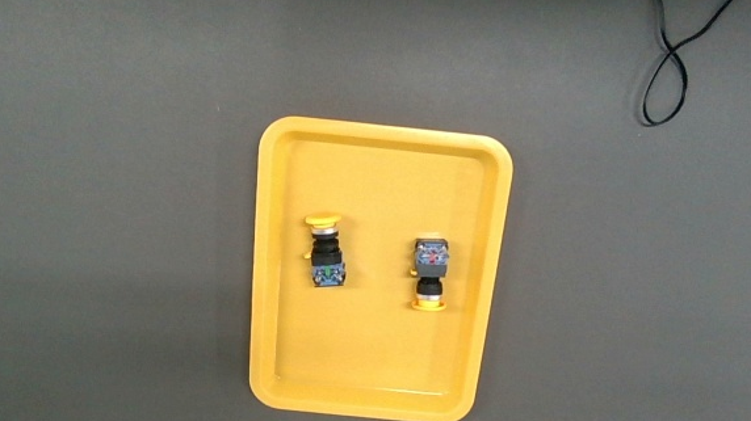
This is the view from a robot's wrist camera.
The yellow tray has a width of 10.5 inches.
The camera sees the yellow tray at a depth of 21.1 inches.
